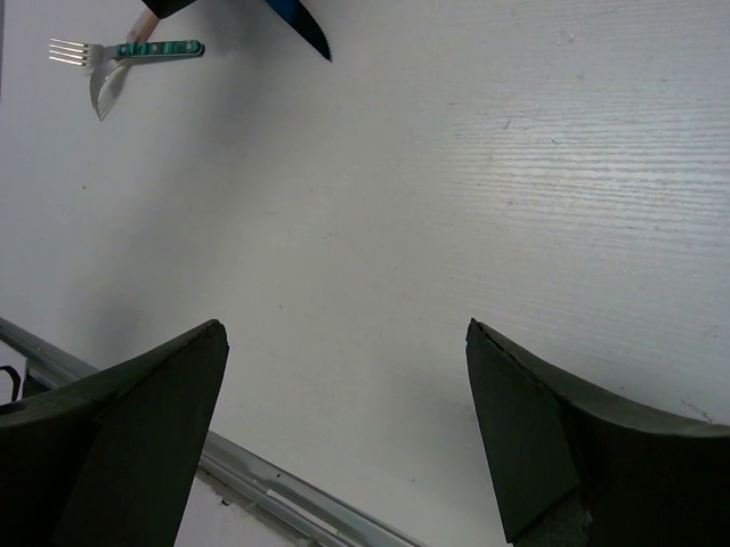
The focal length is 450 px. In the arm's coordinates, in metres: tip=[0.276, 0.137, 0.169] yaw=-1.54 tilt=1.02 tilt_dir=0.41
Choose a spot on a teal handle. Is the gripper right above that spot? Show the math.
Teal handle: at (188, 48)
Going straight down, the gripper lands at: (485, 312)
Offset right in the picture ≈ -0.275 m
Offset up in the picture ≈ 0.241 m
Picture right, in the arm's axes = (cos(yaw), sin(yaw)) = (cos(-1.54), sin(-1.54)) = (0.031, -1.000)
Picture up, in the arm's axes = (-sin(yaw), cos(yaw)) = (1.000, 0.031)
Move = offset right · picture right + offset up · picture up = -0.275 · (0.031, -1.000) + 0.241 · (1.000, 0.031) = (0.232, 0.282) m
New position = tip + move = (0.276, 0.137) + (0.232, 0.282) = (0.508, 0.419) m
Distance to move = √(0.232² + 0.282²) = 0.365 m
Lined up (within 0.02 m)? 0.365 ≥ 0.02, so no
